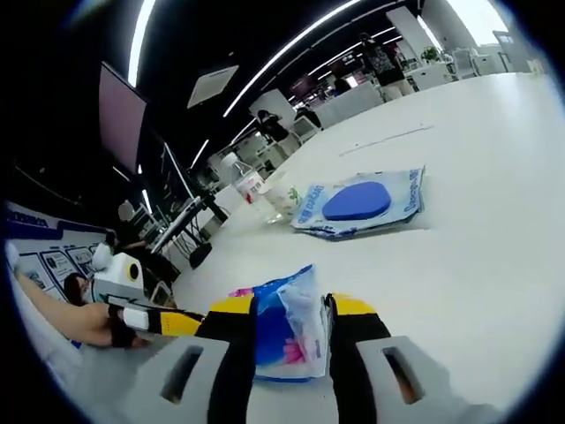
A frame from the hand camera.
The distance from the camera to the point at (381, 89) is 192.5 centimeters.
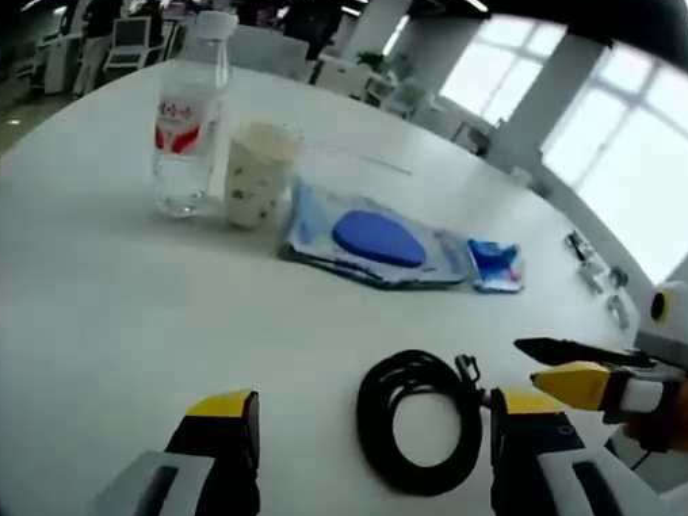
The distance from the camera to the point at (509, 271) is 40.0 centimeters.
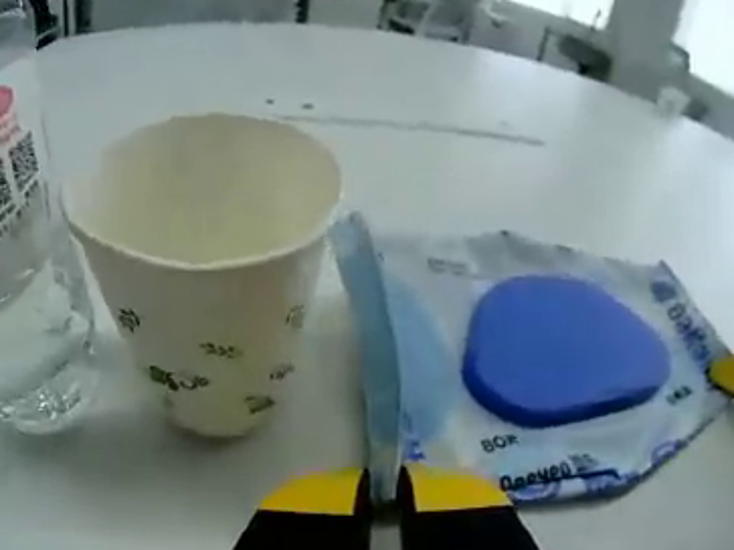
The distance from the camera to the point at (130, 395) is 13.0 centimeters.
